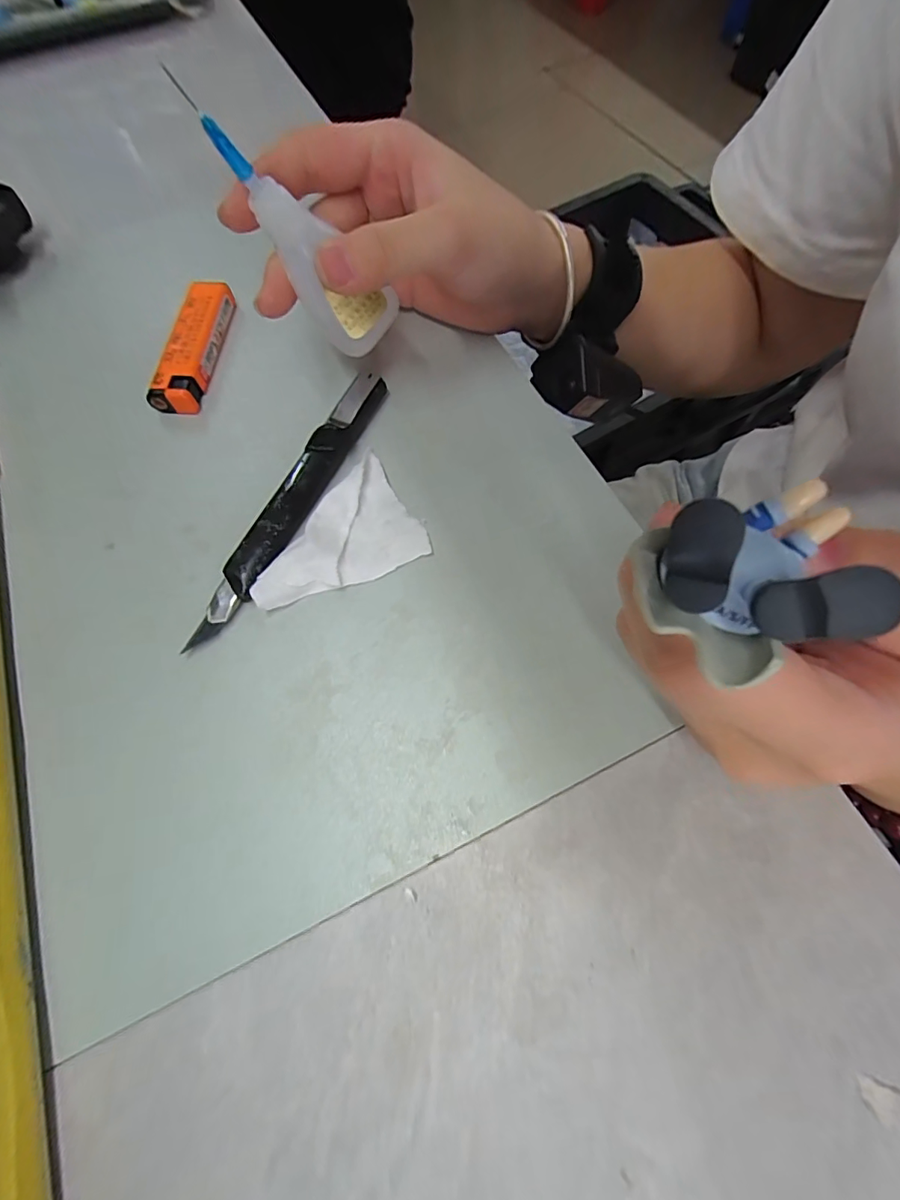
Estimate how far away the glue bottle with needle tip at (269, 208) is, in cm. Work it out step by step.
Opposite edges: (161, 68), (398, 311)
Real span across the line of sight ~ 13.0 cm
Span in the image = sqrt((398 - 161)**2 + (311 - 68)**2) = 339 px
Focal length ~ 480 px
Distance from the camera = focal length * real span / span in the image = 480 * 13.0 / 339 = 18.4 cm
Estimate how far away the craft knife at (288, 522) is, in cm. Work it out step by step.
Opposite edges: (377, 376), (195, 648)
Real span across the line of sight ~ 14.3 cm
Span in the image = sqrt((377 - 195)**2 + (648 - 376)**2) = 327 px
Distance from the camera = focal length * real span / span in the image = 480 * 14.3 / 327 = 21.0 cm
